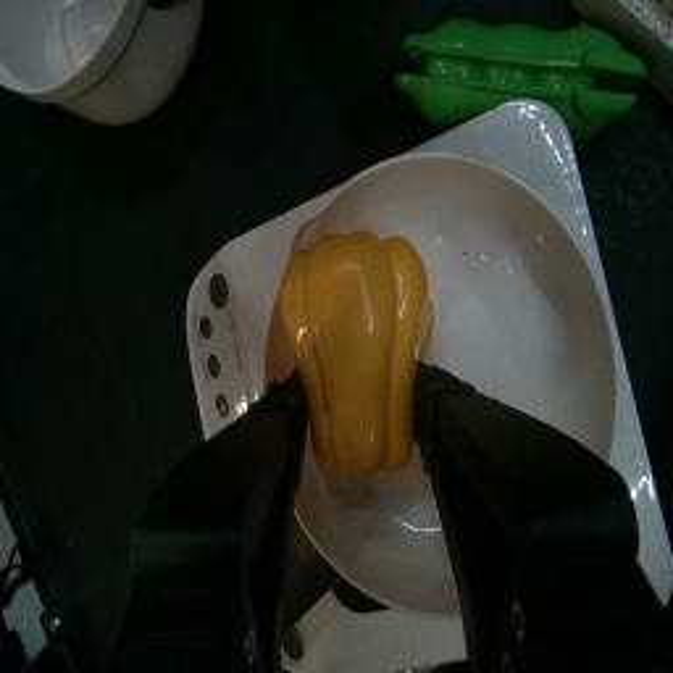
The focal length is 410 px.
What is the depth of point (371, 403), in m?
0.12
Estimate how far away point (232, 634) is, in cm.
6.7
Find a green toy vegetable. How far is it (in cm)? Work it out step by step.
Pixel: (471, 69)
Edge pixels: (423, 66), (632, 86)
Size in pixels = √((632 - 423)² + (86 - 66)²) = 210 px
Physical size ≈ 7.8 cm
Distance = focal length · physical size / size in pixels = 410 · 7.8 / 210 = 15.2 cm
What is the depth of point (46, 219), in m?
0.26
